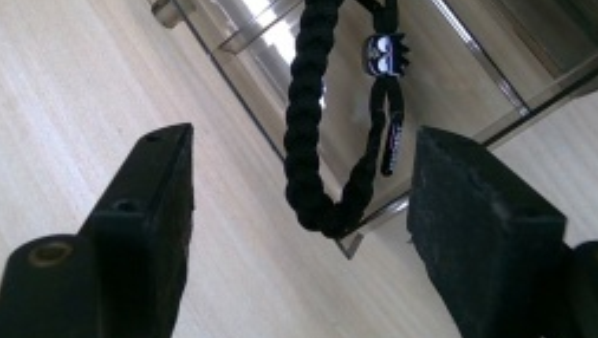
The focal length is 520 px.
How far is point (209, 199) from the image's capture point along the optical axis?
198 millimetres

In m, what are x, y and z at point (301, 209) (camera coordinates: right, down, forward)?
(0.000, 0.011, 0.148)

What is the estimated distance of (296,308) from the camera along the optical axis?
0.196m

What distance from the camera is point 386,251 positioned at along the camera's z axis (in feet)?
0.641

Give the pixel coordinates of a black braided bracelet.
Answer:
(308, 95)

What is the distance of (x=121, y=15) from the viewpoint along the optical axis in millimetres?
201

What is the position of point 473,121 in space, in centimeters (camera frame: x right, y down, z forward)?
(6.4, -1.8, 19.4)

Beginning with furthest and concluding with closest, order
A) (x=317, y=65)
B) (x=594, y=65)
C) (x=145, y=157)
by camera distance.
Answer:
(x=594, y=65) > (x=317, y=65) > (x=145, y=157)

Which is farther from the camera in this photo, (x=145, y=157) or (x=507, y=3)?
(x=507, y=3)

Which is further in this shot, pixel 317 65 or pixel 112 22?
pixel 112 22

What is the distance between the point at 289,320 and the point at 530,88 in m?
0.123

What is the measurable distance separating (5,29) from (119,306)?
0.593ft

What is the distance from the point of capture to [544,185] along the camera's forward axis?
0.194 m

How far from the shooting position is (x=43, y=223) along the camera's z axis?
20.0 centimetres

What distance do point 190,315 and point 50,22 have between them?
13.2 centimetres

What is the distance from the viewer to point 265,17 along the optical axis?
0.198m

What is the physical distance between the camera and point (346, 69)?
19.7cm

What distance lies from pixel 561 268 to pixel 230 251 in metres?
0.139
